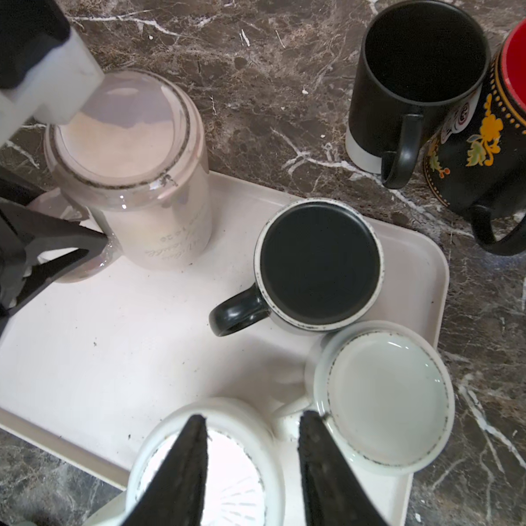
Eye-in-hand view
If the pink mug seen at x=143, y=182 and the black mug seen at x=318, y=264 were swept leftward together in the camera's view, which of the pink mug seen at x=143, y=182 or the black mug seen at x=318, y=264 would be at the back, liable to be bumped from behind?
the black mug

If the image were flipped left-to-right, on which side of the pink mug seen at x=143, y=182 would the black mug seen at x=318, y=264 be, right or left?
left

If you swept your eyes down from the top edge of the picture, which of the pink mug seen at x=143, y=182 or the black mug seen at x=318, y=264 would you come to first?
the pink mug

